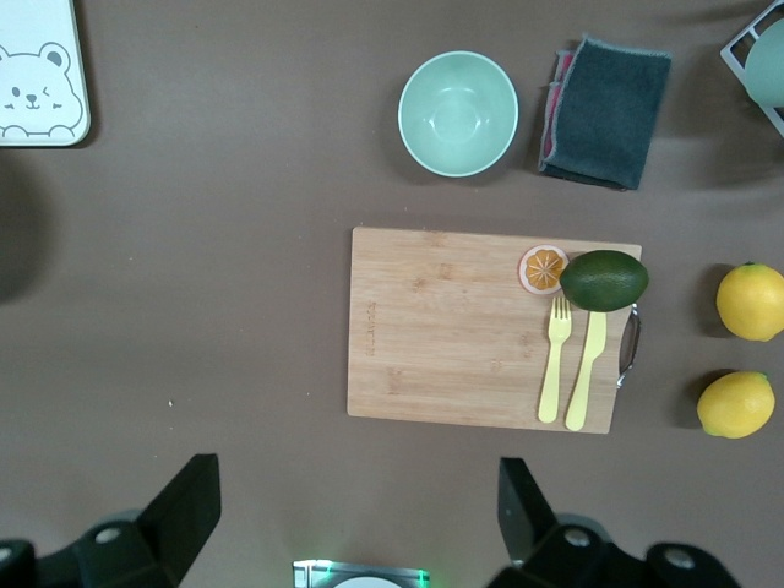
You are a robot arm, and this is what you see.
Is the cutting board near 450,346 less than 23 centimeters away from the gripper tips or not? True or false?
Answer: false
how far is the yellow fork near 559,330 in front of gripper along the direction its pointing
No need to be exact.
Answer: 38 centimeters
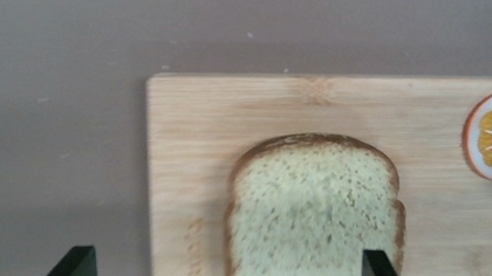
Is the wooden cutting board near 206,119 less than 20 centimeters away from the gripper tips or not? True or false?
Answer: true
